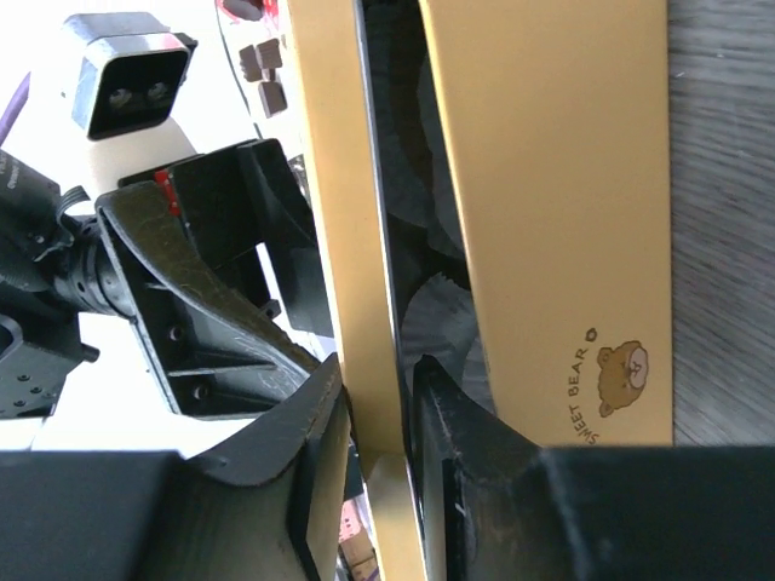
[INFO] depth reading for the lid @ (338, 182): 0.102 m
[INFO] the gold tin @ (544, 182) lateral side: right
[INFO] side shift to align with the lid @ (338, 182): 0.007 m left
